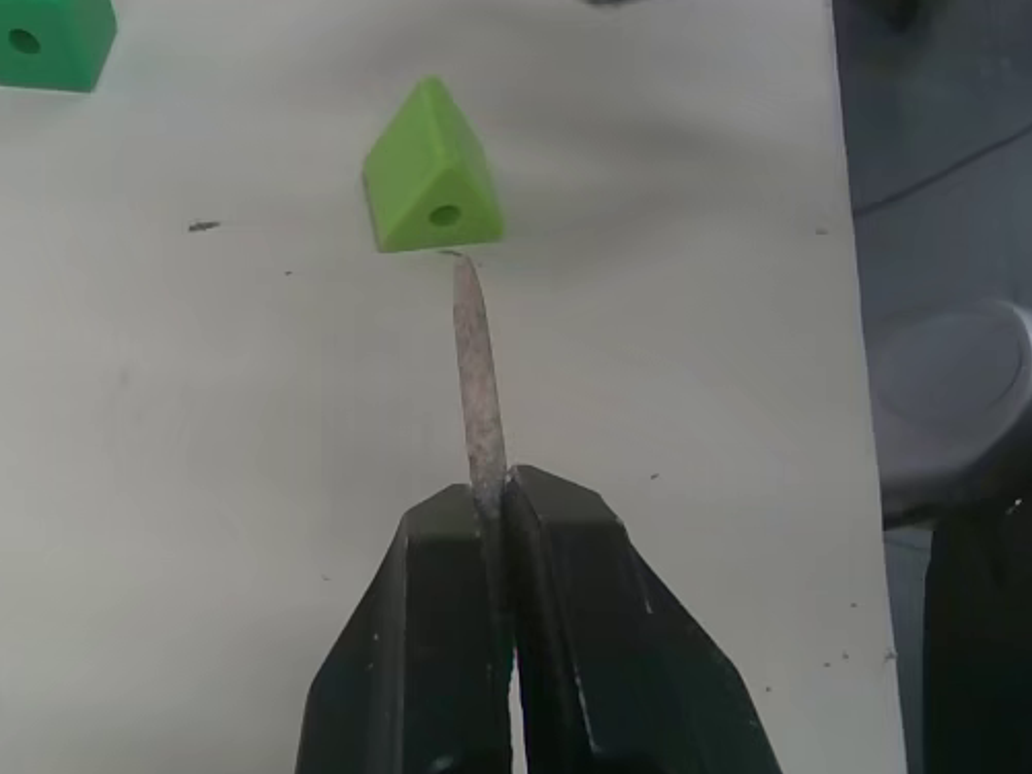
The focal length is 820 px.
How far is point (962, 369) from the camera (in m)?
0.325
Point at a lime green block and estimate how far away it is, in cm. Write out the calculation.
Location: (431, 196)
Opposite edges: (410, 94), (443, 245)
Apparent span = sqrt((443 - 410)^2 + (245 - 94)^2) = 155 px
Real span ≈ 3.7 cm
Distance = focal length * real span / apparent span = 820 * 3.7 / 155 = 19.6 cm
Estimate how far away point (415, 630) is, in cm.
6.7
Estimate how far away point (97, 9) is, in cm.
21.5
